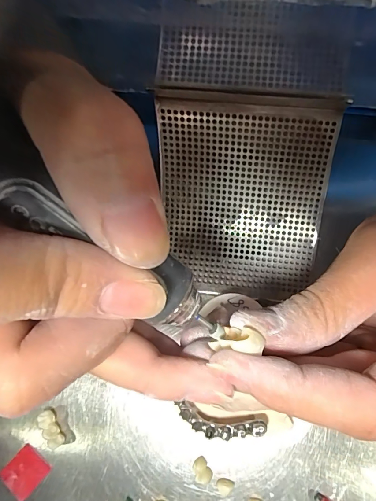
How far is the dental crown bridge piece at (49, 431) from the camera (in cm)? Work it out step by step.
Edge pixels: (42, 410), (57, 447)
Physical span ≈ 2.4 cm
Apparent span = √((57 − 42)² + (447 − 410)²) = 40 px
Focal length ≈ 340 px
Depth = focal length × physical span / apparent span = 340 × 2.4 / 40 = 20.4 cm
